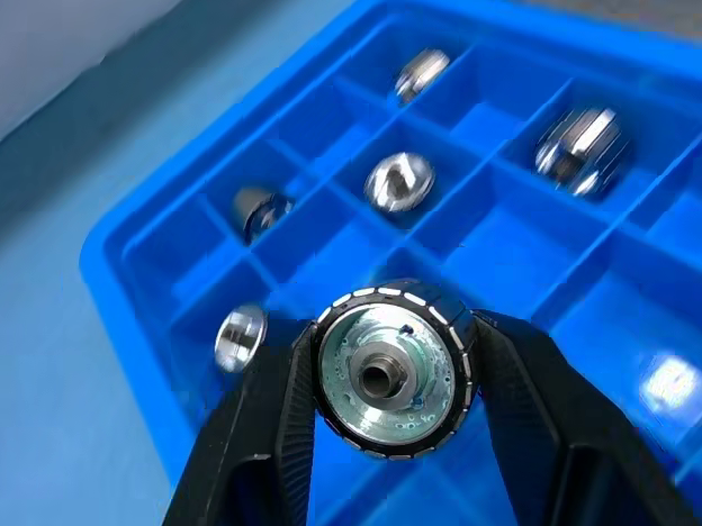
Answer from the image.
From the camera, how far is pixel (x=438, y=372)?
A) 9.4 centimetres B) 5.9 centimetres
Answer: A
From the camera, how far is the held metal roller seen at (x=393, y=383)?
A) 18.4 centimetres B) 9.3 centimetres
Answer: B
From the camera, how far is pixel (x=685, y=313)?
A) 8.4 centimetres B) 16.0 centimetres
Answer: B
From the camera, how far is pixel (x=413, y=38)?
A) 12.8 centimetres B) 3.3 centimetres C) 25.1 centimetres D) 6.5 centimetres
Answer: C
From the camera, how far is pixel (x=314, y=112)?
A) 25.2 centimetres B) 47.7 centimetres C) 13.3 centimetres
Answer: A
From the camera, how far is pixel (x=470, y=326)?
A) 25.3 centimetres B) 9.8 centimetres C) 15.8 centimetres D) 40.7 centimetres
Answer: B
